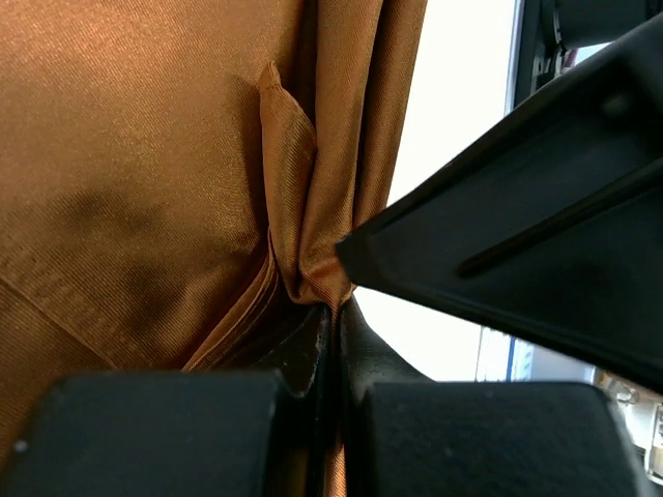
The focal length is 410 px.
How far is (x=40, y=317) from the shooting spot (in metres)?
0.086

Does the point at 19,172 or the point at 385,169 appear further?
the point at 385,169

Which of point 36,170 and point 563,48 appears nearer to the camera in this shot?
point 36,170

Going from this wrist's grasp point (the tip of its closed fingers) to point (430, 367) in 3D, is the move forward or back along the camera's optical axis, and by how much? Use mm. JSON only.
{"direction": "forward", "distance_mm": 81}

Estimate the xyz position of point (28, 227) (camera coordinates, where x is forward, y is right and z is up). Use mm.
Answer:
(82, -63, 5)

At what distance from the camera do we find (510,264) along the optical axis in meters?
0.092

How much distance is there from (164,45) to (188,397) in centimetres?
9.7

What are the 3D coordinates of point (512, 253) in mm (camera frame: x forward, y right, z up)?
(91, 39, -1)

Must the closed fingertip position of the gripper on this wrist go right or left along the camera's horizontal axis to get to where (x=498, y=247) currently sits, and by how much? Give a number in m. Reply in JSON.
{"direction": "right", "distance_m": 0.038}

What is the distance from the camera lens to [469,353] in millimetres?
273

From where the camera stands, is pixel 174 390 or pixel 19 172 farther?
pixel 19 172

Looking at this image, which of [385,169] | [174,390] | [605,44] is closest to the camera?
[174,390]

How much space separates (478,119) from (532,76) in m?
0.078

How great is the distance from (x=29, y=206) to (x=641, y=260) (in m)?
0.123

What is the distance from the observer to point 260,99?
0.127 meters

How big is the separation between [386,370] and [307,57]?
0.367 ft

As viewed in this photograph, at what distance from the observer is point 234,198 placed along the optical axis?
12.1cm

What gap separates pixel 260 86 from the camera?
0.415 feet

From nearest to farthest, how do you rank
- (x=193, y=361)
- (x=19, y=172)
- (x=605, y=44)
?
(x=19, y=172) < (x=193, y=361) < (x=605, y=44)

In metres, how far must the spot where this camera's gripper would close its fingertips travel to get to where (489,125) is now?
0.175

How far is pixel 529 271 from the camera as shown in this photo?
0.090 meters

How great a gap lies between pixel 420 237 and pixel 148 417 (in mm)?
80

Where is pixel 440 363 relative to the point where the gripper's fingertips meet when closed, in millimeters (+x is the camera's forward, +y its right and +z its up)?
(91, 63, -49)

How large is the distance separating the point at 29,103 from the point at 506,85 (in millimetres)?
272

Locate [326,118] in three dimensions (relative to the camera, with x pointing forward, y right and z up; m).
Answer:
(0.137, -0.004, 0.044)

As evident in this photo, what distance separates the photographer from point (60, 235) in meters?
0.087

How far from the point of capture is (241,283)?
129mm
